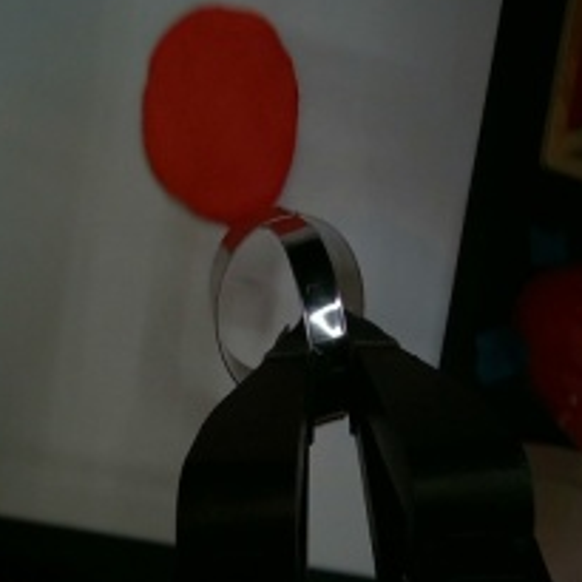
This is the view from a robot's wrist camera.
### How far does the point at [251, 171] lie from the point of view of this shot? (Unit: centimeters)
About 23.3 cm.

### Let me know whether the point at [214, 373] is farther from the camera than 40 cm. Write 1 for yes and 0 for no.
0

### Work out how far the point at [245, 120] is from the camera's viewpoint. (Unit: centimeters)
About 23.0 cm from the camera.

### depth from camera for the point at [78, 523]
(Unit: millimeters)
Its depth is about 241 mm.

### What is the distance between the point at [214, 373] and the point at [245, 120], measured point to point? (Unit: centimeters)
approx 10.3 cm

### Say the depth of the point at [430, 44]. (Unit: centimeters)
Around 25.4 cm.

